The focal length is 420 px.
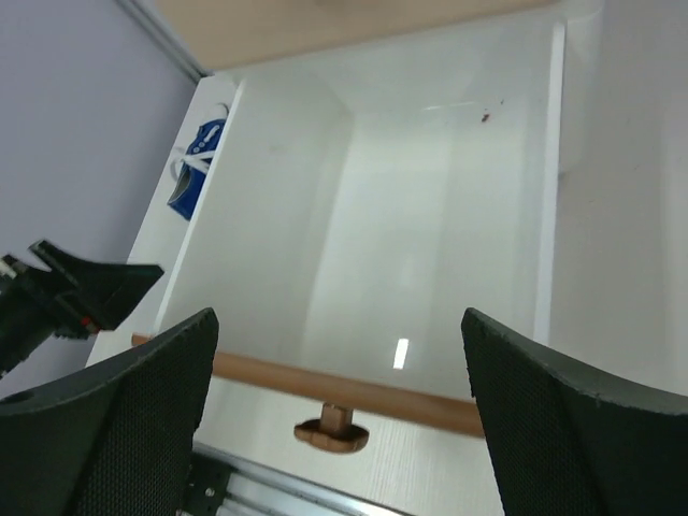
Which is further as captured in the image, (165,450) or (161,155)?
(161,155)

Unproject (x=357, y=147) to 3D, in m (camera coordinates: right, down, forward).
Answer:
(0.020, -0.145, 0.549)

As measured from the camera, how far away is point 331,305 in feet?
1.594

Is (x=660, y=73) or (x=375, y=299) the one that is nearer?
(x=375, y=299)

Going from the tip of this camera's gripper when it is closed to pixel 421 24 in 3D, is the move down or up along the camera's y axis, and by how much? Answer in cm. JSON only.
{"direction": "up", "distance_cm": 18.9}

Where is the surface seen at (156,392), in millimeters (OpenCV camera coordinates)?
(-45, 32, 101)

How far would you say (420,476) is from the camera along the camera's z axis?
0.455m

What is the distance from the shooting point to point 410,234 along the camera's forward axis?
473mm

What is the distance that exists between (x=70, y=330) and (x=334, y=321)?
0.853 ft

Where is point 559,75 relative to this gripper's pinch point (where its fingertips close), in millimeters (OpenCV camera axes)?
(151, -146, 136)

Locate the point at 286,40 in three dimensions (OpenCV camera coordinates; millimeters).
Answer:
(-45, -177, 338)

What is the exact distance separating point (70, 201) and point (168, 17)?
54.0cm

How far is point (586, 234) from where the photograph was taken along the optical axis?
48.0 cm

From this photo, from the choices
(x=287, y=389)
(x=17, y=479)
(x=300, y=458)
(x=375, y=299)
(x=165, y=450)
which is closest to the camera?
(x=17, y=479)

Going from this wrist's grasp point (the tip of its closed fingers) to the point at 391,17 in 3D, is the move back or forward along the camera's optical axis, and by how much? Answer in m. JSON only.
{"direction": "forward", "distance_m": 0.148}

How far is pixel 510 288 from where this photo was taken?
0.408 meters

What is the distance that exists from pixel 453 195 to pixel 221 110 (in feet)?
1.756

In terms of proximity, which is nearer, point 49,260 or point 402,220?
point 49,260

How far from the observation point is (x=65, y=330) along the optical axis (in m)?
0.385

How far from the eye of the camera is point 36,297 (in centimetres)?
36.7

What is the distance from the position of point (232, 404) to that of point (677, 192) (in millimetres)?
603

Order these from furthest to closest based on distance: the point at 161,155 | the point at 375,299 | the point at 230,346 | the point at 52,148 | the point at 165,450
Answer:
the point at 161,155
the point at 52,148
the point at 375,299
the point at 230,346
the point at 165,450

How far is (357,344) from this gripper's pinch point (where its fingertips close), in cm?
31.3

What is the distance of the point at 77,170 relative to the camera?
75.7cm

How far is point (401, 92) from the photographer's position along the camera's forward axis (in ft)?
1.702

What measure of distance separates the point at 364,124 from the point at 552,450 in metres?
0.521

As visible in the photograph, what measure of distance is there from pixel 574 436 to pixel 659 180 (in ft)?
1.711
